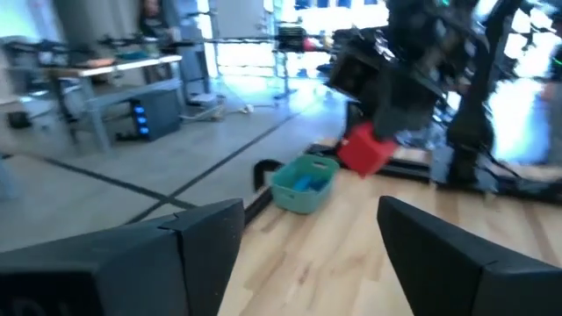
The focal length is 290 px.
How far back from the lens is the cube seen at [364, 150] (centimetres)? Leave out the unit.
23.0

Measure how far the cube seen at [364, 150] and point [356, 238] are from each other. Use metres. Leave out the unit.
0.317

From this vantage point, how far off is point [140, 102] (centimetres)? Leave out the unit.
319.7

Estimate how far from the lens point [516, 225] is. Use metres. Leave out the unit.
0.513

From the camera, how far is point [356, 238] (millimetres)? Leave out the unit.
504

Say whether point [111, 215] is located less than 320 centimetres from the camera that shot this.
Yes

